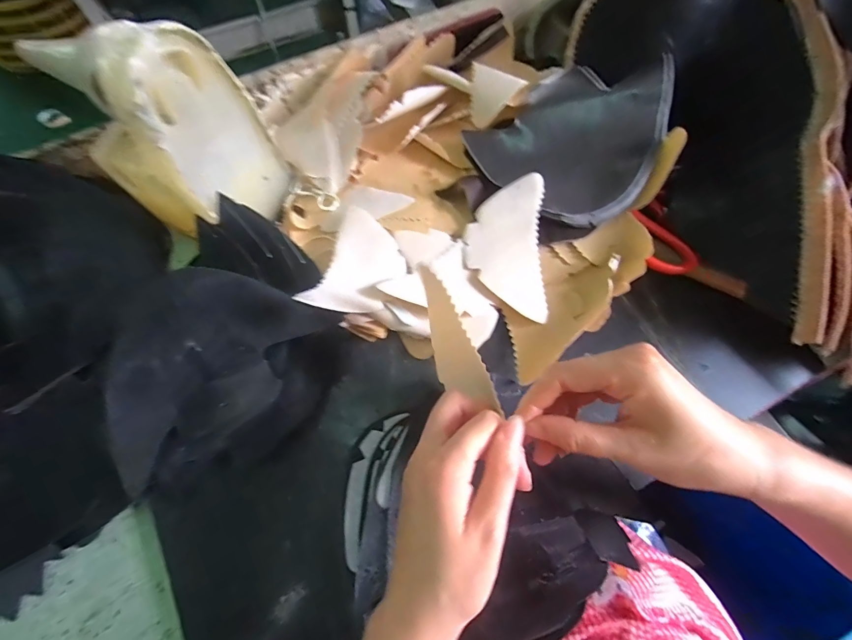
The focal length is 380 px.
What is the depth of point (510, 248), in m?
0.36
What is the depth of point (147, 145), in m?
0.29
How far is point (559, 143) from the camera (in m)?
0.38
